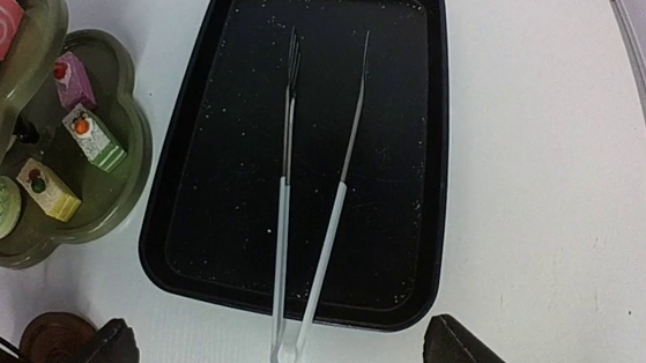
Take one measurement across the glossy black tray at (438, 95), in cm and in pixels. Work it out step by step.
True size: about 24.0 cm
Edge pixels: (170, 123), (447, 159)
Apparent size = sqrt((447 - 170)^2 + (159 - 123)^2) = 279 px
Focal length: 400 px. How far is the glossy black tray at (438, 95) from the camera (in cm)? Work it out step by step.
Distance from the camera = focal length * true size / apparent size = 400 * 24.0 / 279 = 34.4 cm
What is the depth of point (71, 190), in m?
0.36
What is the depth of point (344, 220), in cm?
31.9
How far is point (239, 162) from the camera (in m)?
0.35
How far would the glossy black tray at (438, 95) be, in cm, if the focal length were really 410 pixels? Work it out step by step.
Distance from the camera = focal length * true size / apparent size = 410 * 24.0 / 279 = 35.3 cm
